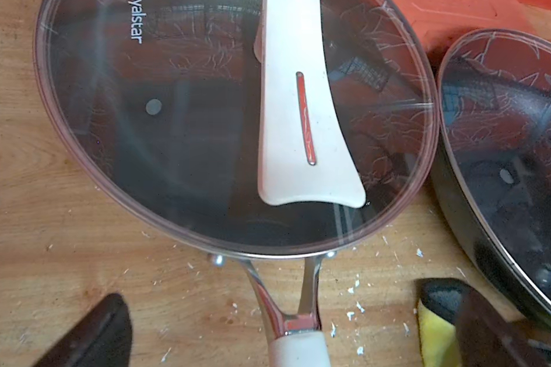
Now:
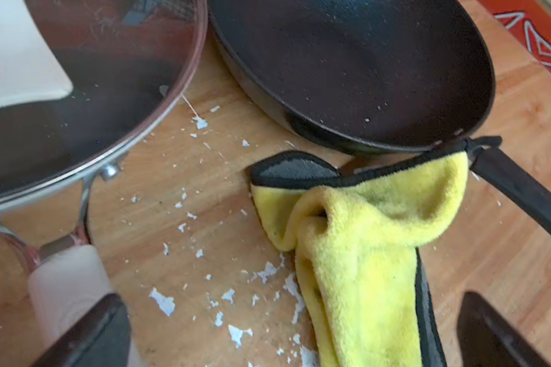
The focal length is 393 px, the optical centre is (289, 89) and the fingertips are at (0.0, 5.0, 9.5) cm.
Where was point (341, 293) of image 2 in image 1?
out of view
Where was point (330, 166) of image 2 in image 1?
[501, 318]
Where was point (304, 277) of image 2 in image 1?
out of view
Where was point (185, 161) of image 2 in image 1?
[364, 248]
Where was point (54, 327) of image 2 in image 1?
out of view
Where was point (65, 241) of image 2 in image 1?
[308, 322]
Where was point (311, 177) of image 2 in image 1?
[483, 325]
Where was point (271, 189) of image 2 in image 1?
[441, 320]
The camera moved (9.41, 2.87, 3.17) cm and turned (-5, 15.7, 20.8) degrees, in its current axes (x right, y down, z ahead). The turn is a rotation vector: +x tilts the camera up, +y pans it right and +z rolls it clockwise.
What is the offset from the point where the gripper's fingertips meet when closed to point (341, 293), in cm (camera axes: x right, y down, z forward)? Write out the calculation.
In image 1: out of view, so can't triangulate
Estimated depth ≈ 22.9 cm
Right of the camera ≈ 3.0 cm
Down from the camera ≈ 11.1 cm
Offset = (right, down, depth) − fingertips = (3.0, 11.1, 22.9) − (0.0, 5.0, 9.5) = (3.0, 6.1, 13.4) cm
Between the fingers? no
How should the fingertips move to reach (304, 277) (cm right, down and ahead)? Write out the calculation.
In image 1: out of view, so can't triangulate
Estimated depth ≈ 28.6 cm
Right of the camera ≈ 1.0 cm
Down from the camera ≈ 12.8 cm
Offset = (right, down, depth) − fingertips = (1.0, 12.8, 28.6) − (0.0, 5.0, 9.5) = (1.0, 7.8, 19.1) cm
Between the fingers? no
